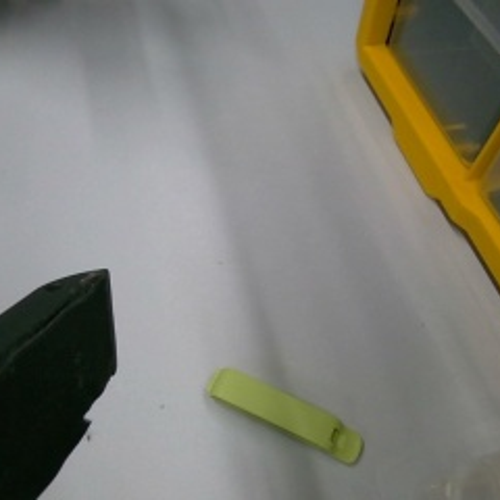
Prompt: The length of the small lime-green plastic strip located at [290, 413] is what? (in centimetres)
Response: 6.8

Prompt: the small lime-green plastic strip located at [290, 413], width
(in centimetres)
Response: 1.4

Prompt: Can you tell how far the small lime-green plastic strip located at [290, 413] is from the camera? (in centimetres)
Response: 18.4

